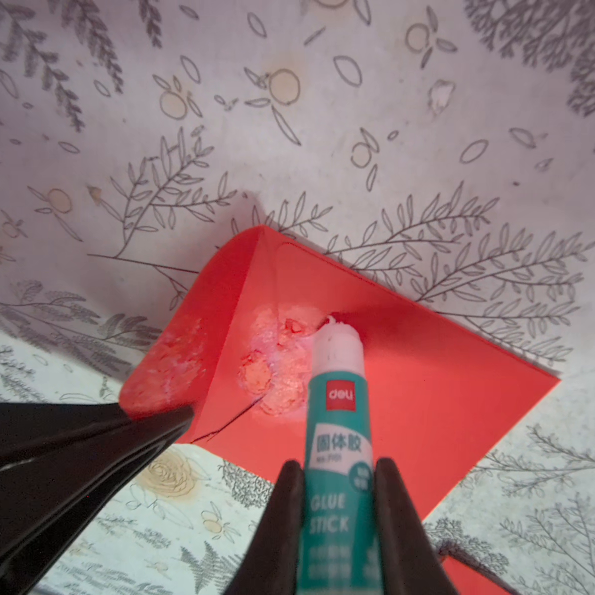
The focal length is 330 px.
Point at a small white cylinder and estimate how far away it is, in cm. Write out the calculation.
Position in the image: (337, 345)
Opposite edges: (313, 346), (362, 346)
Size in pixels = 362 - 313 = 49 px
Actual size ≈ 1.7 cm
Depth = focal length · actual size / size in pixels = 330 · 1.7 / 49 = 11.4 cm
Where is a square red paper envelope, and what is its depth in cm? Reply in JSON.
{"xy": [453, 391], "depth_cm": 12.7}
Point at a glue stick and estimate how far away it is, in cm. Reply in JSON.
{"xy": [340, 568], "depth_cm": 6.6}
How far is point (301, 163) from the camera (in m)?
0.098
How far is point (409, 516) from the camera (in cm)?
7.2
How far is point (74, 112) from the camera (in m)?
0.093
